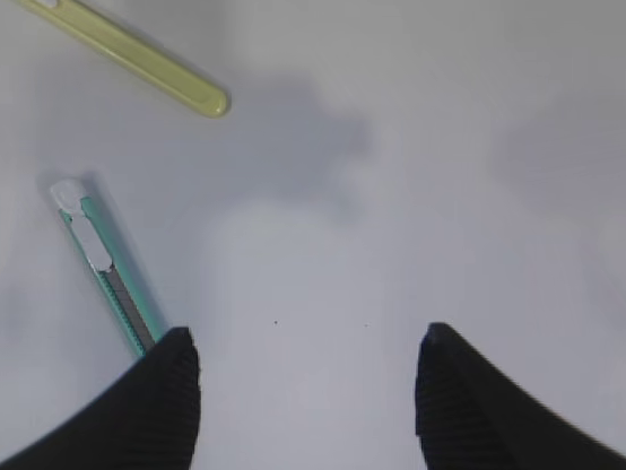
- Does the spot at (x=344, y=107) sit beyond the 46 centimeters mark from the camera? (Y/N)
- N
